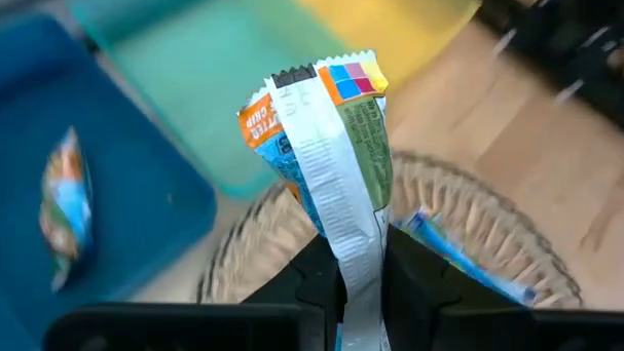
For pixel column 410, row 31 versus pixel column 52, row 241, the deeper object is pixel column 410, row 31.
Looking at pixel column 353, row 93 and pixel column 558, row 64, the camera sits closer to pixel column 353, row 93.
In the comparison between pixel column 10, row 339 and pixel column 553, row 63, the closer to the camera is pixel column 10, row 339.
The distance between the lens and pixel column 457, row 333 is five centimetres.
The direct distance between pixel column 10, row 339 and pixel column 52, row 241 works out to eight centimetres.
